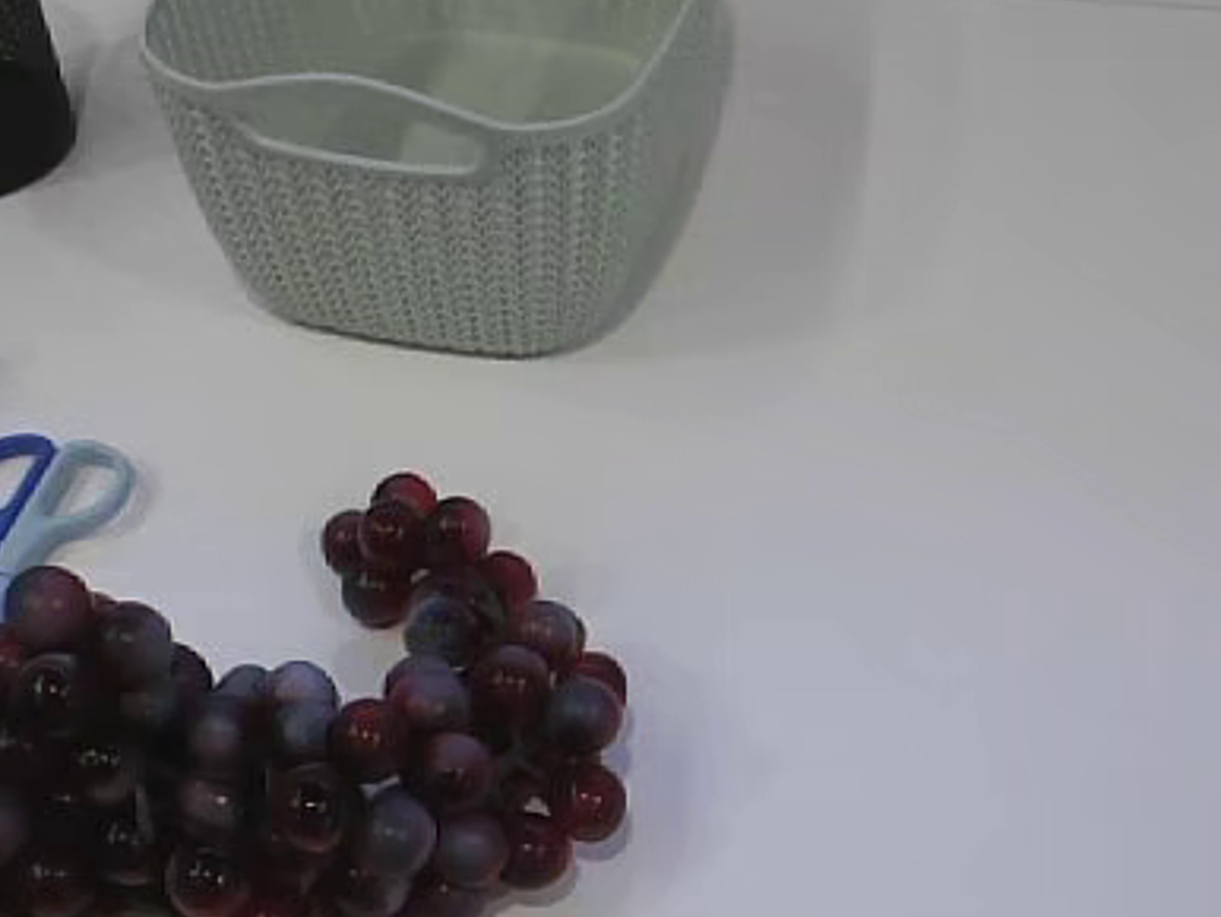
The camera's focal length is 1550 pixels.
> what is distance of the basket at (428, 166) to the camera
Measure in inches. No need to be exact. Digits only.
17
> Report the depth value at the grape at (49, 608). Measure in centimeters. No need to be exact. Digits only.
33
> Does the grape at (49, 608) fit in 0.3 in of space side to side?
Nope.
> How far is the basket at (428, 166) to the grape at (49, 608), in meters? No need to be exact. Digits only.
0.18
